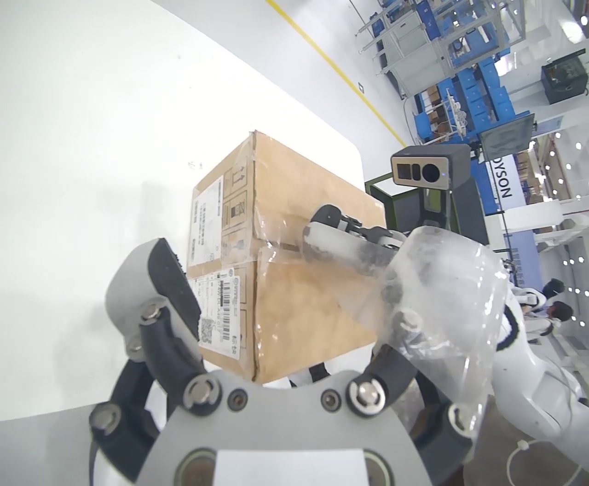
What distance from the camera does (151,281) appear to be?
0.279 ft

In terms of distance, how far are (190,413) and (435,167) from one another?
0.791ft

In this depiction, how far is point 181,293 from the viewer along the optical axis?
98 mm

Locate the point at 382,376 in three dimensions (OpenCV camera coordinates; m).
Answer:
(0.030, 0.040, 0.067)

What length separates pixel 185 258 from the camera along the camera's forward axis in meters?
0.315

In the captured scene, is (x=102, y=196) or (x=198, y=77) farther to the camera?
(x=198, y=77)

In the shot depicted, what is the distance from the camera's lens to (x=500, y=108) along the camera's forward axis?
3538 mm

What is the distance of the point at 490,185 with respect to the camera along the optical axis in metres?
4.506

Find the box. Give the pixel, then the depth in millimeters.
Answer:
(300, 314), 227 millimeters

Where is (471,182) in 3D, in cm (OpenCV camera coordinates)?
(114.6, -39.7, 130.6)

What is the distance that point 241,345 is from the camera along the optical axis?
7.69 inches

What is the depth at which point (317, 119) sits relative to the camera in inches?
25.39

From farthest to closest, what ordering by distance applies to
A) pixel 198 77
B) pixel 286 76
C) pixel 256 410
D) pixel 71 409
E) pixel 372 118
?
pixel 372 118 → pixel 286 76 → pixel 198 77 → pixel 71 409 → pixel 256 410

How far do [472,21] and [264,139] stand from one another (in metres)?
5.285

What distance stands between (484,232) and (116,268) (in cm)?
165.6

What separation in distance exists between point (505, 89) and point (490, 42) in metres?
0.826

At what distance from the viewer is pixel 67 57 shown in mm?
246

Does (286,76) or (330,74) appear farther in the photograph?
(330,74)
